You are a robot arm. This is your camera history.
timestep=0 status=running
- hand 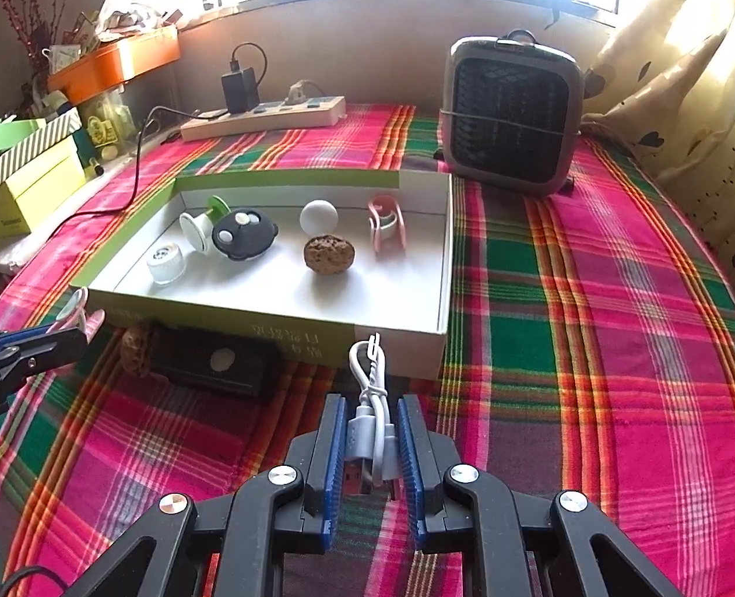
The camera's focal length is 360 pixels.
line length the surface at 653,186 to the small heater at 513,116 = 25.4 centimeters
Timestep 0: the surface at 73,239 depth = 30.1 centimeters
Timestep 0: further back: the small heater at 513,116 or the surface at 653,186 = the surface at 653,186
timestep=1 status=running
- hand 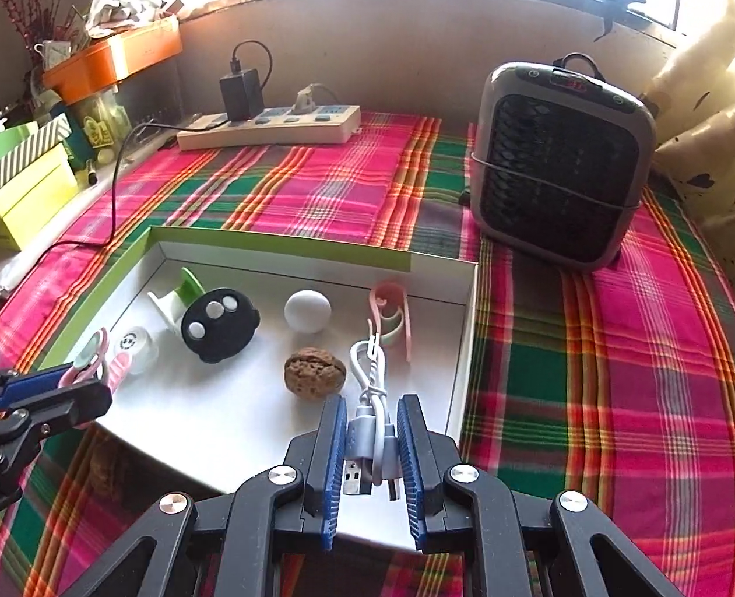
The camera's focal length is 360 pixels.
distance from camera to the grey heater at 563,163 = 18.0 centimeters
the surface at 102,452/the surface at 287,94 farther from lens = the surface at 287,94
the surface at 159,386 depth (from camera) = 18.1 centimeters
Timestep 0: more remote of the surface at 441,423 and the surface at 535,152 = the surface at 535,152
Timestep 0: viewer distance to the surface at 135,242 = 23.9 centimeters
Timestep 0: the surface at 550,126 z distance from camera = 22.9 centimeters
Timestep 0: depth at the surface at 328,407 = 10.6 centimeters
